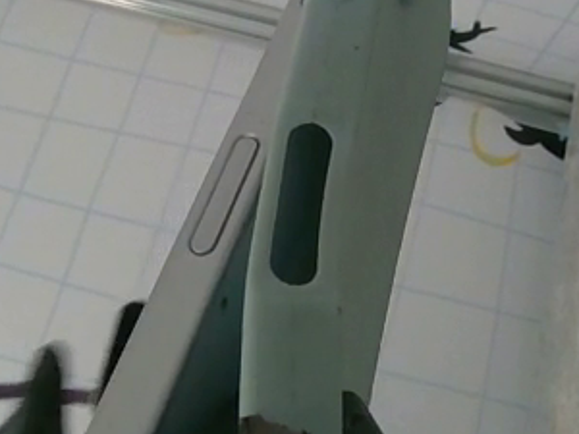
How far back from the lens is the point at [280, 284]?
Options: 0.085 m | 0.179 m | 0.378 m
0.085 m
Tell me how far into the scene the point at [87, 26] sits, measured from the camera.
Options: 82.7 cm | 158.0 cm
82.7 cm
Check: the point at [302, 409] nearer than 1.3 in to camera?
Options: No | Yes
No
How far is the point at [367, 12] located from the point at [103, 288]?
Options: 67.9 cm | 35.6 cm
67.9 cm
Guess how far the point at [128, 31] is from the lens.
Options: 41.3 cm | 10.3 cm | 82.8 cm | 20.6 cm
82.8 cm
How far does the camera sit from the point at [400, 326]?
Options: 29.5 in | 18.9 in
29.5 in
